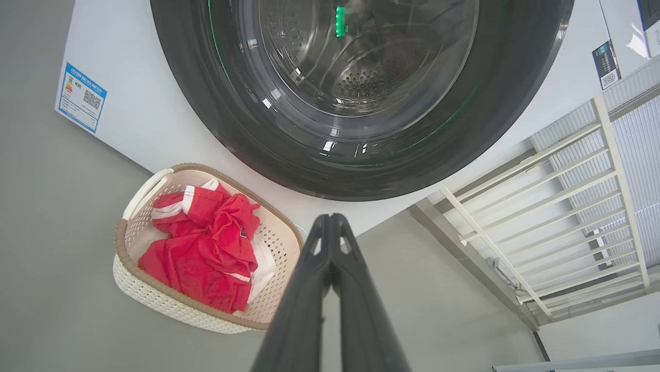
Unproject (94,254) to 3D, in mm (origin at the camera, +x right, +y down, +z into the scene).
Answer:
(-357, 87, 359)

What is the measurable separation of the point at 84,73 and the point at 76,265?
0.30 m

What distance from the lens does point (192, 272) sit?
16.03 inches

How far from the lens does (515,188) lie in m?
1.56

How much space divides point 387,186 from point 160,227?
15.92 inches

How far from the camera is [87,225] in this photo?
14.48 inches

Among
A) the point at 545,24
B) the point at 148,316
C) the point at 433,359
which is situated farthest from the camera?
the point at 433,359

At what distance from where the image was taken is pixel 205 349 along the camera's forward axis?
16.54 inches

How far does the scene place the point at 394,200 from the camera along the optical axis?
47.1 centimetres

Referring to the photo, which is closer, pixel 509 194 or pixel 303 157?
pixel 303 157

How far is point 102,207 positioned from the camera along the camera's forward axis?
39.4 cm

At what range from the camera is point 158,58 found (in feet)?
1.16

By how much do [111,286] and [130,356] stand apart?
0.345 feet

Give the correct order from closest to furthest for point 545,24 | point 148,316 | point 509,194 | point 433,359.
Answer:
1. point 545,24
2. point 148,316
3. point 433,359
4. point 509,194

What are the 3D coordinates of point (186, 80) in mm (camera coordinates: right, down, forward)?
(-207, -167, 348)

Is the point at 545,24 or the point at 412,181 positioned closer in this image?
the point at 545,24

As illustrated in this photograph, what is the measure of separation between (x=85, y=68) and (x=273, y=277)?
19.03 inches

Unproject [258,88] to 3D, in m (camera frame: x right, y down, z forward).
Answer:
(-0.117, -0.176, 0.397)

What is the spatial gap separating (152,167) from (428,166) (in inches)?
19.80

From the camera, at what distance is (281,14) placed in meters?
0.34

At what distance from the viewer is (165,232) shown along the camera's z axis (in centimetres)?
44.0

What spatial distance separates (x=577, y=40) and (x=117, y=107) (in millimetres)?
656

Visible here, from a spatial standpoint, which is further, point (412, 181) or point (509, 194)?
point (509, 194)
